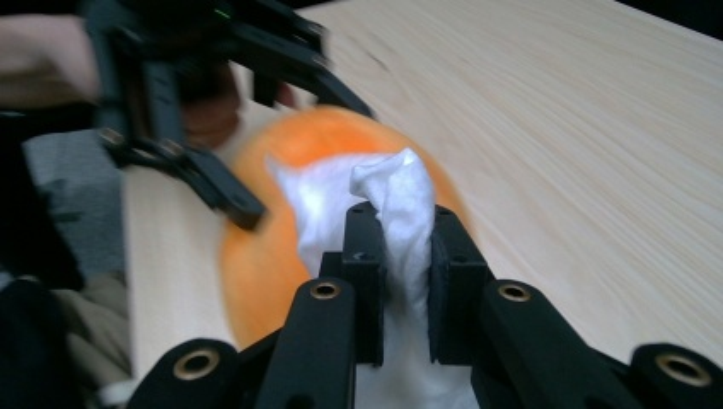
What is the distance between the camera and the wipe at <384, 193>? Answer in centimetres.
9.3 centimetres
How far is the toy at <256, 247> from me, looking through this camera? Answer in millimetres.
126 millimetres
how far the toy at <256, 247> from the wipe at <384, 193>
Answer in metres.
0.055 metres
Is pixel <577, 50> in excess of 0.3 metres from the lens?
Yep
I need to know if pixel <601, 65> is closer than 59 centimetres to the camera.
Yep
